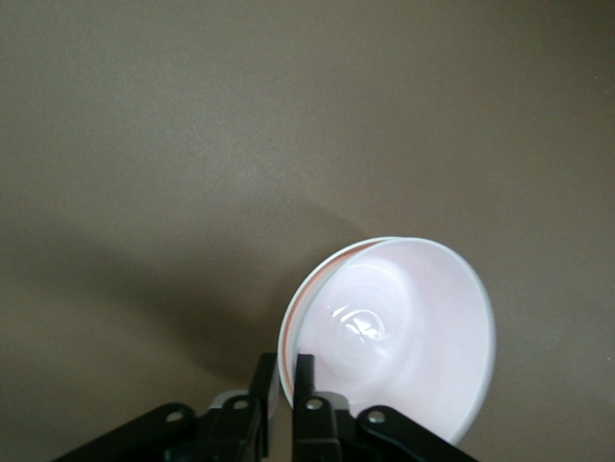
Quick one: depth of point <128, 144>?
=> Around 21 cm.
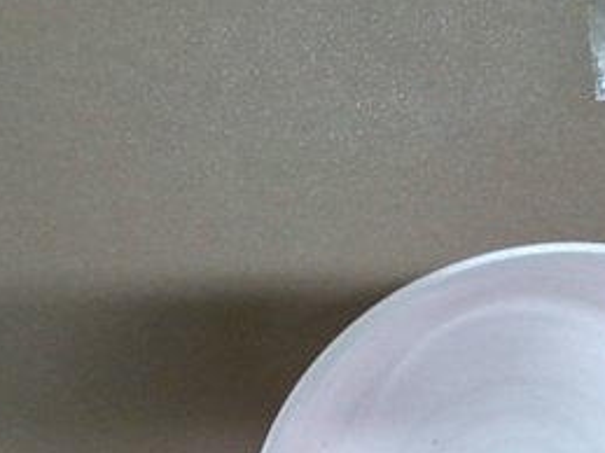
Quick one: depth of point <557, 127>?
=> Around 20 cm.
